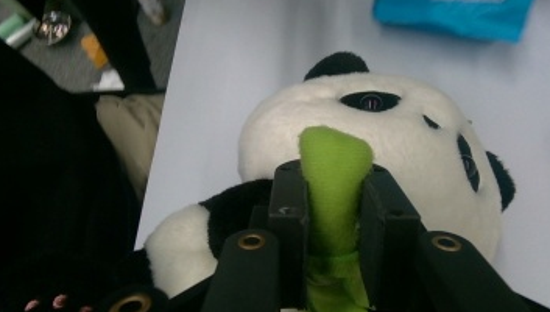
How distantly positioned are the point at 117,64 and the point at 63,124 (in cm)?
24.5

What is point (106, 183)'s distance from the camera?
0.337 m

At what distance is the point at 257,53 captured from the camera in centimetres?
30.3

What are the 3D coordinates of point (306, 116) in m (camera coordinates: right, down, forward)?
(0.014, -0.017, 0.149)

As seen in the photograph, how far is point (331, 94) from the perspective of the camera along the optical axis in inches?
6.66

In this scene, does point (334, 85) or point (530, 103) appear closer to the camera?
point (334, 85)

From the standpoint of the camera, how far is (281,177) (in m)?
0.102

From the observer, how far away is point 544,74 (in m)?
0.264

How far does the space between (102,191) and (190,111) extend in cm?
12.4

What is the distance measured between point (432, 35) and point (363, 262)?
0.882 feet

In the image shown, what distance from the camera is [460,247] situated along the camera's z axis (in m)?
0.067

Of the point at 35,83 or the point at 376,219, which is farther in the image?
the point at 35,83

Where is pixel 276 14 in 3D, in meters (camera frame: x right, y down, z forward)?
(0.002, -0.132, 0.319)

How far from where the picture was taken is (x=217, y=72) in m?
0.301

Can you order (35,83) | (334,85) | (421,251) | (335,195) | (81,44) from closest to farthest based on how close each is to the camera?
1. (421,251)
2. (335,195)
3. (334,85)
4. (35,83)
5. (81,44)

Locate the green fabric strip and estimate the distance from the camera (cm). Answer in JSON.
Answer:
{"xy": [332, 186], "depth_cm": 9.4}

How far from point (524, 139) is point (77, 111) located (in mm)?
396

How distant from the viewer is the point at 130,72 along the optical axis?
1.783 ft
